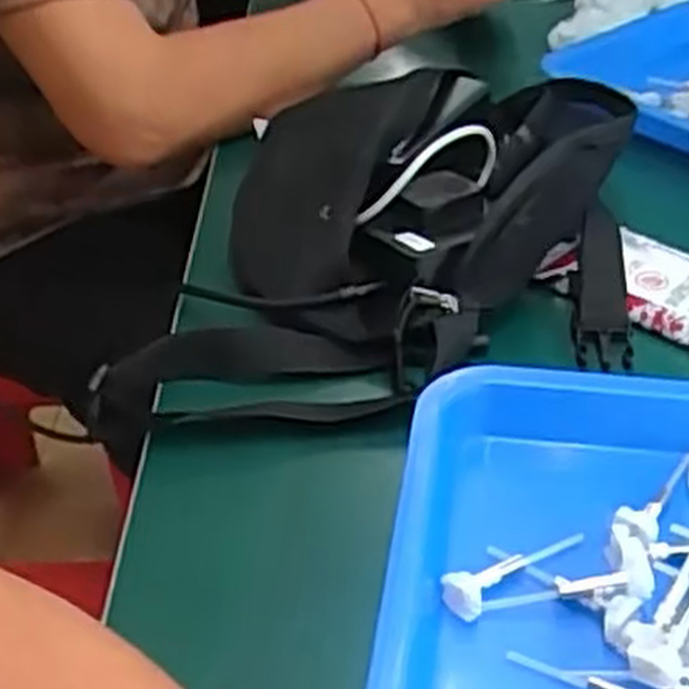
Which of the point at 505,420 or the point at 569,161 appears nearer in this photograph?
the point at 505,420

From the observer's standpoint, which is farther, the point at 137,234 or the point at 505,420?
the point at 137,234

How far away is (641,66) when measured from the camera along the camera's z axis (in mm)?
822

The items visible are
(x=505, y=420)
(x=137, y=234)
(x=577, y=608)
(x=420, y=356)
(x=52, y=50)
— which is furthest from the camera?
(x=137, y=234)

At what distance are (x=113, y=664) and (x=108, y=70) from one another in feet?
1.516

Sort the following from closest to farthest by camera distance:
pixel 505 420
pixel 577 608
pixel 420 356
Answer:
pixel 577 608 < pixel 505 420 < pixel 420 356

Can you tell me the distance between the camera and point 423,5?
2.528 feet

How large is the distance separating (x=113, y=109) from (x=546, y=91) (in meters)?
0.281

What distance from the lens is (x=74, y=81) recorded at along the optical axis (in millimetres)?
693

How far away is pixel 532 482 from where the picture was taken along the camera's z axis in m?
0.480

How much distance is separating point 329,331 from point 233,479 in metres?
0.097

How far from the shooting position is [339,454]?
1.575 feet

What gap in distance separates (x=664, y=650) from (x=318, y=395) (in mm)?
215

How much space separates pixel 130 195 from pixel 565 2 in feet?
1.394

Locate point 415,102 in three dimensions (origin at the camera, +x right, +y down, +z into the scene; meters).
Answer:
(0.042, -0.141, 0.619)

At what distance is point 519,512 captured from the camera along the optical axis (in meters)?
0.480

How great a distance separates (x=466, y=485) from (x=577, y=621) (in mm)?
105

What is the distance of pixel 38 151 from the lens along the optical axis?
886 mm

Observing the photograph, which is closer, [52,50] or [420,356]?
[420,356]

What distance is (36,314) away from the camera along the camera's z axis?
894 mm

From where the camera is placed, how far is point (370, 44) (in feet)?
2.588

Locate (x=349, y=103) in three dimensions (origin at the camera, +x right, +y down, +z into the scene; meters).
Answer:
(0.004, -0.154, 0.683)

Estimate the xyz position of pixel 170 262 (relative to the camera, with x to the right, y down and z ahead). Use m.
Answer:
(-0.153, -0.071, 0.933)
